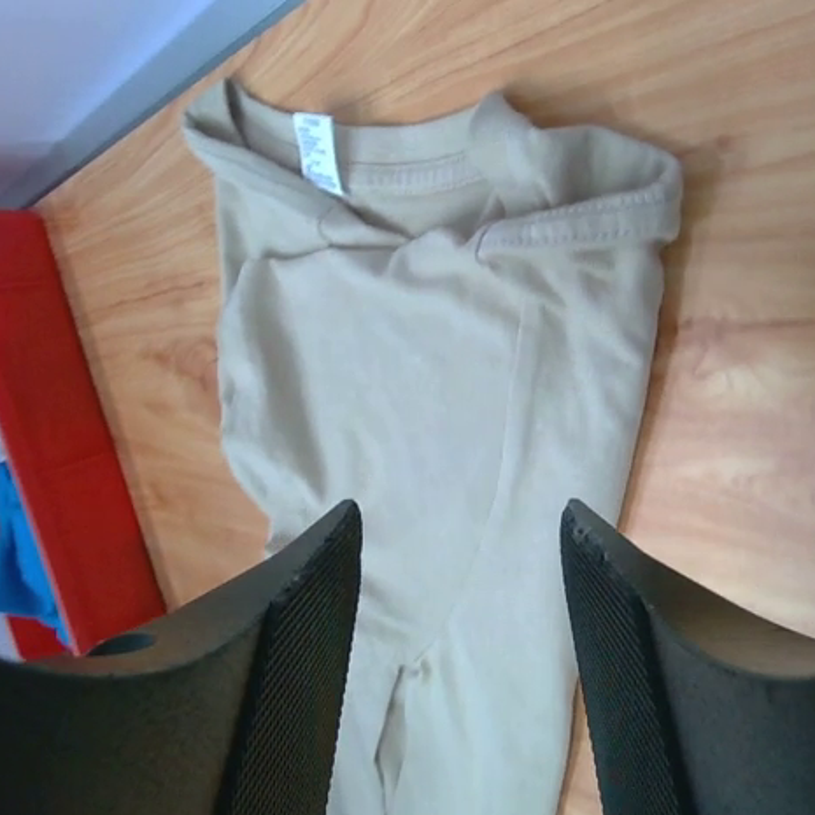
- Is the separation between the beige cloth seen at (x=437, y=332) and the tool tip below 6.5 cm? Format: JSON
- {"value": false}
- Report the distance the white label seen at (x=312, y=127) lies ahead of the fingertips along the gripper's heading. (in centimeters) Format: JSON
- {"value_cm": 18.0}
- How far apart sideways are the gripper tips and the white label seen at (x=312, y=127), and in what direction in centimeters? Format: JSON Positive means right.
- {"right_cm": -6.0}
